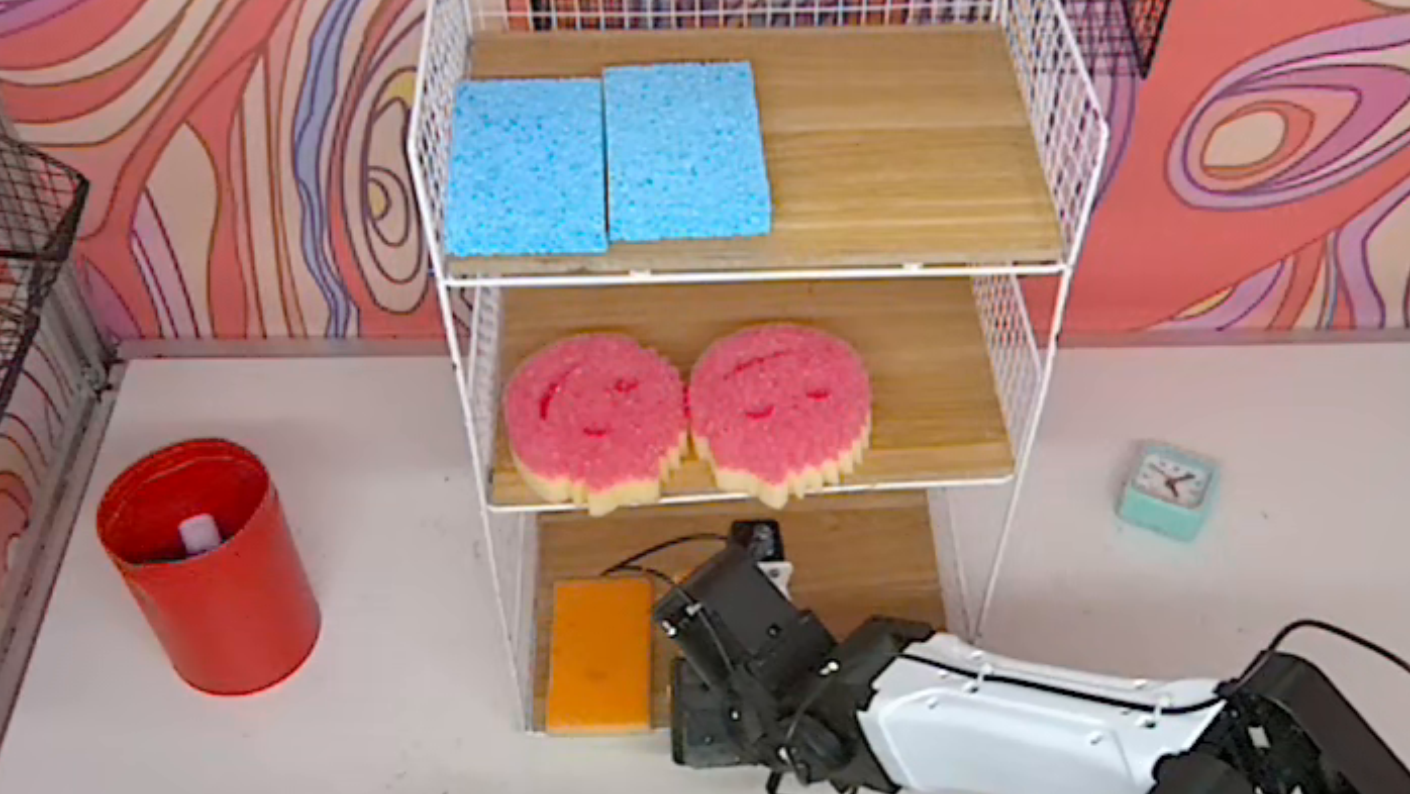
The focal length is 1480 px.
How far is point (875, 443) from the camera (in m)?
0.83
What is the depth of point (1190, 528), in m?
1.11
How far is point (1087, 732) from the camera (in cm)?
60.7
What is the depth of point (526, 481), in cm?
81.1
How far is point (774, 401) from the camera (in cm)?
80.8
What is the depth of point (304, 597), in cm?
107.0
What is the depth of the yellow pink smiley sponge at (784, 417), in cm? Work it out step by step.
Edges: (689, 417), (879, 417)
Actual size: about 10.3 cm
Size in the image = 879 - 689 = 190 px
Depth = focal length * actual size / size in the image = 1480 * 10.3 / 190 = 80.2 cm
